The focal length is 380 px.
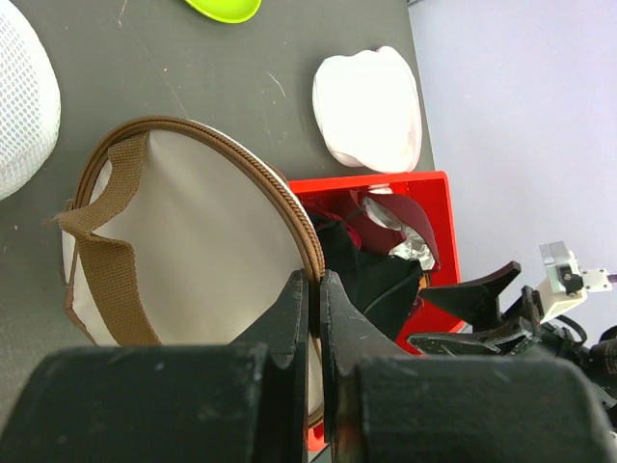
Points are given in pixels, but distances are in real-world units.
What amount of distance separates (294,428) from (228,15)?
18.82 inches

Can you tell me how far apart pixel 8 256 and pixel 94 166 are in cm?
18.0

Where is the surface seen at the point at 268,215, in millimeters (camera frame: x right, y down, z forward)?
(-17, -6, 139)

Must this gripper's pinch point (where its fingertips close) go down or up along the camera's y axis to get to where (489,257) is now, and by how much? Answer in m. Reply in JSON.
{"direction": "down", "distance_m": 0.039}

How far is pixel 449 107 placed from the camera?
2.772ft

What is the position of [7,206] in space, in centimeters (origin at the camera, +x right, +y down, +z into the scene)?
(-23.7, -2.0, 28.8)

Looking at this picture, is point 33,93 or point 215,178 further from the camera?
point 33,93

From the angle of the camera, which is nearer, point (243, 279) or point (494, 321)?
point (243, 279)

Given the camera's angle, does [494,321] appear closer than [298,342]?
No

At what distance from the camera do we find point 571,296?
35.2 centimetres

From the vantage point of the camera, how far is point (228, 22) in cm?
43.2

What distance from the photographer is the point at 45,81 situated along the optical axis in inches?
11.22

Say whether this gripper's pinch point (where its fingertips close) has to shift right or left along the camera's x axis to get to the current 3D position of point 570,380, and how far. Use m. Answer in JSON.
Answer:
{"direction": "right", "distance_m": 0.021}

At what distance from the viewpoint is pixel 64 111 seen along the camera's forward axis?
1.047 ft

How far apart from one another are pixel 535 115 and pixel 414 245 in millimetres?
449

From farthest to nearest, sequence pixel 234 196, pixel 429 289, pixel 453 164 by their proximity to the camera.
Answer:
pixel 453 164 → pixel 429 289 → pixel 234 196

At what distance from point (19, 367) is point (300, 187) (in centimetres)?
29.1

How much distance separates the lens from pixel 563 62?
69.3 cm

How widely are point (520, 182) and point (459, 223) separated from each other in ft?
0.530

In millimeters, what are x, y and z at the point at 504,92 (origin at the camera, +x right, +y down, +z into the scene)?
(393, -288, 767)

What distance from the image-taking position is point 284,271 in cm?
14.2

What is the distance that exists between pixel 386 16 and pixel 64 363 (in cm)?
82.7

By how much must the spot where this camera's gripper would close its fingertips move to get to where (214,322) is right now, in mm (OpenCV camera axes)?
(-47, 23, 24)

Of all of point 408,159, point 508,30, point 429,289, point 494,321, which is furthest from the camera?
point 508,30

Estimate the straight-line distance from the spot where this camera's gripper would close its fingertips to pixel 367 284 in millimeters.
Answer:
284

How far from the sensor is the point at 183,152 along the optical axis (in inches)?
5.95

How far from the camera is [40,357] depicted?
11.75 inches
